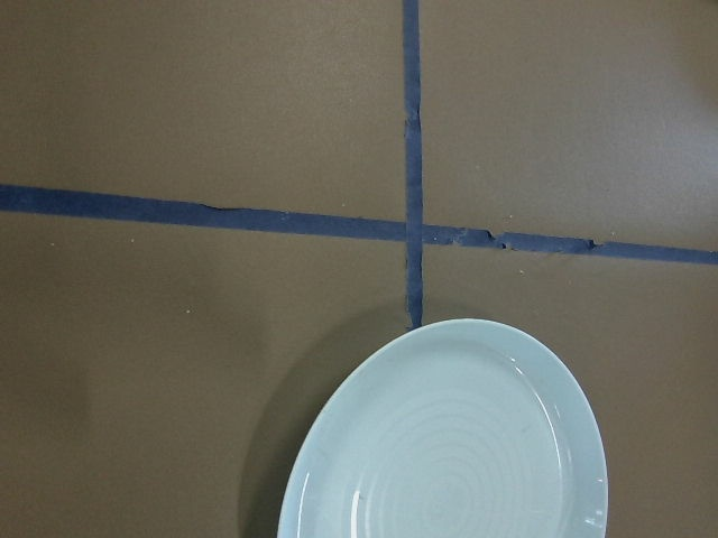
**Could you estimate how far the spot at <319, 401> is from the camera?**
The depth is 0.250 m.

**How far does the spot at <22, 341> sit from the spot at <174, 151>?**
About 0.097 m.

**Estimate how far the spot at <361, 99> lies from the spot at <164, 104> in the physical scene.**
I get 0.099 m.

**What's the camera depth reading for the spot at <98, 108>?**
The depth is 0.217 m.

